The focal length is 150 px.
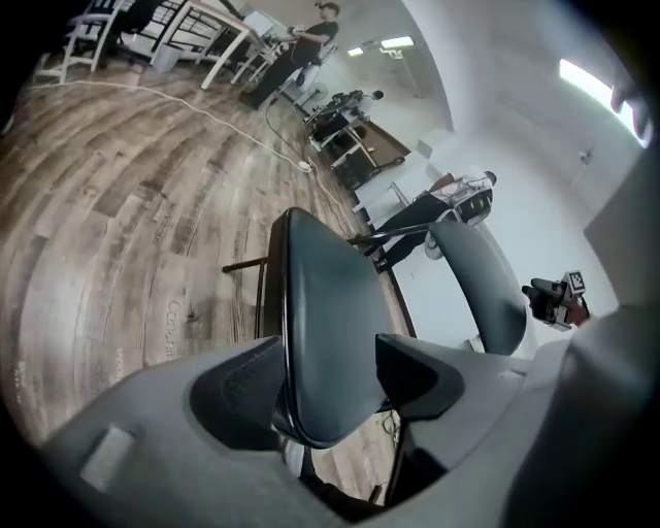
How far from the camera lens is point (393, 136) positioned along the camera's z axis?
9.579 ft

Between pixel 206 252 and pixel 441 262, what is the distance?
249.4 cm

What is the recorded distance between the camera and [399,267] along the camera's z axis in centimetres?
229.2

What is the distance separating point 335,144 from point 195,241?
5109 mm

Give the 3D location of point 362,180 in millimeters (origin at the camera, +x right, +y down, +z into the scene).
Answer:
(608, -1483, 2663)

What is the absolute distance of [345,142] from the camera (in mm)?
3852

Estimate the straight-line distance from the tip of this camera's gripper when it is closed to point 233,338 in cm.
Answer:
49.7

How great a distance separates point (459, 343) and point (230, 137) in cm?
322.7

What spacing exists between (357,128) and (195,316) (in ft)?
19.009

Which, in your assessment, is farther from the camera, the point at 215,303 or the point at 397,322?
the point at 397,322

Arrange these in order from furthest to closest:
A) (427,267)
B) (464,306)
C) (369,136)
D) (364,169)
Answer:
(369,136)
(364,169)
(427,267)
(464,306)

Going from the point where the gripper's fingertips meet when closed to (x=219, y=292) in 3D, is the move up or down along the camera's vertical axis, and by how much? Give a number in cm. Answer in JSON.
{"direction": "down", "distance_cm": 5.4}

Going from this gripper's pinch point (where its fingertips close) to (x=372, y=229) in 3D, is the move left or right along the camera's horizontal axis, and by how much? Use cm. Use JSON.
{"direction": "right", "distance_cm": 78.9}

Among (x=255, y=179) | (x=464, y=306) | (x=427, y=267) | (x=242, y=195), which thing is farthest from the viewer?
(x=427, y=267)

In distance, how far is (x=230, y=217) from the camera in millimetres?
634

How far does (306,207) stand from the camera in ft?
4.127

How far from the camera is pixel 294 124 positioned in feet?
8.733

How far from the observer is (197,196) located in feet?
1.728

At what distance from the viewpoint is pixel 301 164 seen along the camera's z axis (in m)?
1.653

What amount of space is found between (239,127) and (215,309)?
152.1 centimetres

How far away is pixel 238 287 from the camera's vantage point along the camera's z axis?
1.745 feet

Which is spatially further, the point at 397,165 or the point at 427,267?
the point at 397,165

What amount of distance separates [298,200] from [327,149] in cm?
372.5

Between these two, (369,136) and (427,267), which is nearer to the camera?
(427,267)

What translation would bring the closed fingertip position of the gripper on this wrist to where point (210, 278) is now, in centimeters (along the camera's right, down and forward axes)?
(-41.7, 0.9, 35.1)

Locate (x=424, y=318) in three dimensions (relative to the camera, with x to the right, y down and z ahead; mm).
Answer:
(1316, 795, 1901)

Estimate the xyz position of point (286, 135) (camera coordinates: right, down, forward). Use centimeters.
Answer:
(-61.5, -178.5, 182.0)
